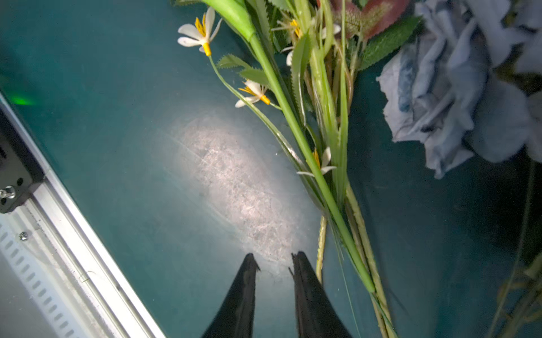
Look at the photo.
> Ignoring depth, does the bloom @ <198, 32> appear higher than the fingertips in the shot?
yes
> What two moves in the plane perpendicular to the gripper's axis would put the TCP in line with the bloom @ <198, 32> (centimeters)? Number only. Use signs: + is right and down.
[-5.8, -10.6]
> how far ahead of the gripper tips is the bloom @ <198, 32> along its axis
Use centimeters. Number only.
11.3
